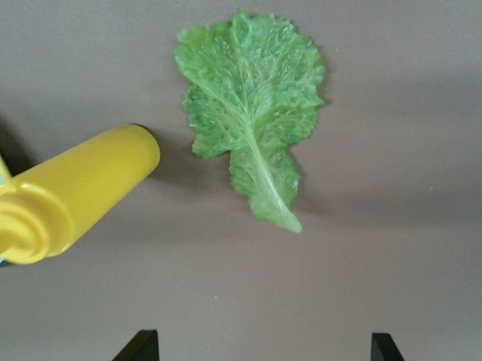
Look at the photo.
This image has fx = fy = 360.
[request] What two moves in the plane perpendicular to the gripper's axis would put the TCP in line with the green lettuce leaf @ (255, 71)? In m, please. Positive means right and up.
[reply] (-0.016, +0.150)
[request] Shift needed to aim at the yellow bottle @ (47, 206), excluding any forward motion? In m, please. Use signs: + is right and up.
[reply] (-0.118, +0.057)
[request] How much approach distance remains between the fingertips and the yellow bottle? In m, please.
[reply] 0.033
